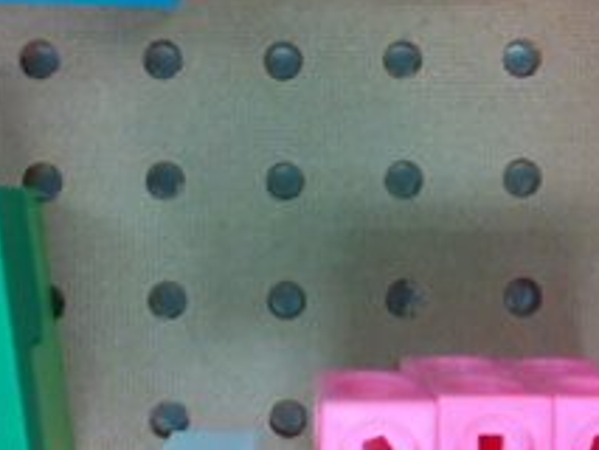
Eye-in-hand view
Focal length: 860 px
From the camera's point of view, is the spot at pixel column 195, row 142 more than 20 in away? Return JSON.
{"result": false}
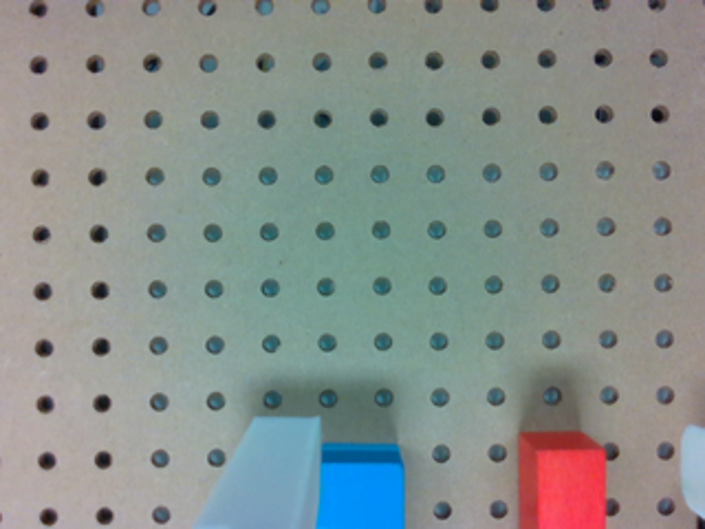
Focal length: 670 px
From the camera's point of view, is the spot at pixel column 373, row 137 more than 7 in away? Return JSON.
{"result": true}
